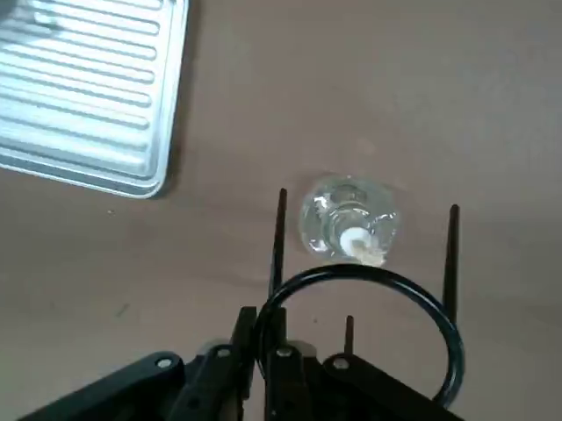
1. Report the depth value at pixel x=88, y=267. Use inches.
13.9
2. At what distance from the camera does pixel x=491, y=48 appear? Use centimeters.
26.8
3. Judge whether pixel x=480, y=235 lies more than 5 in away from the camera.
Yep.
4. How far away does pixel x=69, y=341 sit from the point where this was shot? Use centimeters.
37.8
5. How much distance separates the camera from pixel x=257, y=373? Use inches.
14.1
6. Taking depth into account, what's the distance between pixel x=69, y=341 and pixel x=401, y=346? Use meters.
0.360
